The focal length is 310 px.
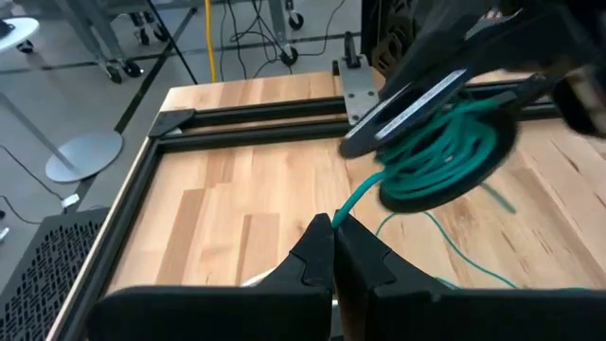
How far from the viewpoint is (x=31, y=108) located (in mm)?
2040

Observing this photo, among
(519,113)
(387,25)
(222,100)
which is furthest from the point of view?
(222,100)

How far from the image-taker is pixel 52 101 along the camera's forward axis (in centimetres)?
206.9

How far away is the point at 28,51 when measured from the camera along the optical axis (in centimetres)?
268.0

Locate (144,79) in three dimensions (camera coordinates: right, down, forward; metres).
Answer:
(-1.132, -0.663, 2.140)

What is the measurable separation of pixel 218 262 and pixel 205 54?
2283 mm

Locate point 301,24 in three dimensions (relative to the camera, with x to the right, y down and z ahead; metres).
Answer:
(-0.031, -1.170, 2.393)

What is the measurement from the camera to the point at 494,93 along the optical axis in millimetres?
441

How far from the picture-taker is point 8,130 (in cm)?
190.7

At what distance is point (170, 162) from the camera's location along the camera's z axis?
449 millimetres

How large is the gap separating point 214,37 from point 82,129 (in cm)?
119.2

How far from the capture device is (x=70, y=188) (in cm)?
150.0

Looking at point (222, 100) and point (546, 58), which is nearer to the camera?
point (546, 58)

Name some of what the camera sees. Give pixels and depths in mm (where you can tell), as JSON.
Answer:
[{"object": "teal wire", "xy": [346, 210]}, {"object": "spool", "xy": [445, 155], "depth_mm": 122}]

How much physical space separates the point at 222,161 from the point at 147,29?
2.647 meters

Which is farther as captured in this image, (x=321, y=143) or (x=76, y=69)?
(x=76, y=69)

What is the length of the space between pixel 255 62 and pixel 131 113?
86.1 cm

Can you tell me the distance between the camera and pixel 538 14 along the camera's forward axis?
0.126 metres
